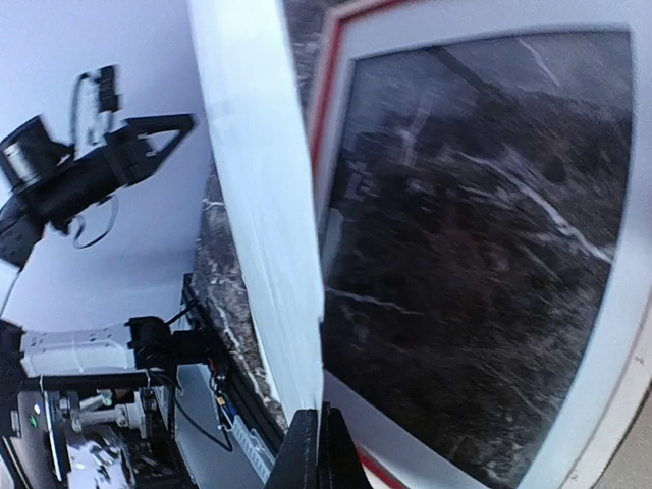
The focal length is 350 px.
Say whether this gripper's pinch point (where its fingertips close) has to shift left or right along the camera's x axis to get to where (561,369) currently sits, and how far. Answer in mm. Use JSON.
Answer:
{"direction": "right", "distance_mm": 144}

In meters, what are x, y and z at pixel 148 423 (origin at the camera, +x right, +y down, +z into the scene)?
(-0.685, 0.722, 1.178)

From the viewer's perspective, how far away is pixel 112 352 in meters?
0.468

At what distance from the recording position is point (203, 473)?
0.670 meters

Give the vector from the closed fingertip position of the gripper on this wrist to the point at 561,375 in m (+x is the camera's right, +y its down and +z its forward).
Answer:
(0.144, 0.025, 0.067)

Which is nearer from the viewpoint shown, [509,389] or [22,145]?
[509,389]

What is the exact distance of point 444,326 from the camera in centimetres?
23.4

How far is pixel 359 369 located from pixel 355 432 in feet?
0.215

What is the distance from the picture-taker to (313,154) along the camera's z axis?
14.67 inches

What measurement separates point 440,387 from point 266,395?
0.276 metres

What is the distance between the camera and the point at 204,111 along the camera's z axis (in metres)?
0.651

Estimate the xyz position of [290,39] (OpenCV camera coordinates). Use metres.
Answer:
(-0.036, -0.288, 0.429)

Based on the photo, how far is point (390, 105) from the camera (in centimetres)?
28.3

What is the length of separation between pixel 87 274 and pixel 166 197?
0.793 feet

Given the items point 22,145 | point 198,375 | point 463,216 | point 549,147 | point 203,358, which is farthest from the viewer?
point 198,375

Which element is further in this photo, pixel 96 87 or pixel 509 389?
pixel 96 87

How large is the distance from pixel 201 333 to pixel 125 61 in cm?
53.0

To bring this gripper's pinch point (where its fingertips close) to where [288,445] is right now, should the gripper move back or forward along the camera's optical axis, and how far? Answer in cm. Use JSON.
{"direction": "back", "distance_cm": 2.3}

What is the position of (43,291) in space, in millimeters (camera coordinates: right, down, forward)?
(-576, 98, 575)

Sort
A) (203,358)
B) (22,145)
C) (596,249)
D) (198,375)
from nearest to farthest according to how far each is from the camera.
1. (596,249)
2. (22,145)
3. (203,358)
4. (198,375)

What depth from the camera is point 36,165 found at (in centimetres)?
28.0

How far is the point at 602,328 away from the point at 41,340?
66.1cm

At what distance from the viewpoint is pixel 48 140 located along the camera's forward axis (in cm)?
28.5

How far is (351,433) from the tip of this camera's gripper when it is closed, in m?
0.246

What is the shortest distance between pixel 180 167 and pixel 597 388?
28.41 inches

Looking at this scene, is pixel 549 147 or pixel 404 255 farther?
pixel 404 255

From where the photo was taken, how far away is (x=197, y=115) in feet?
2.120
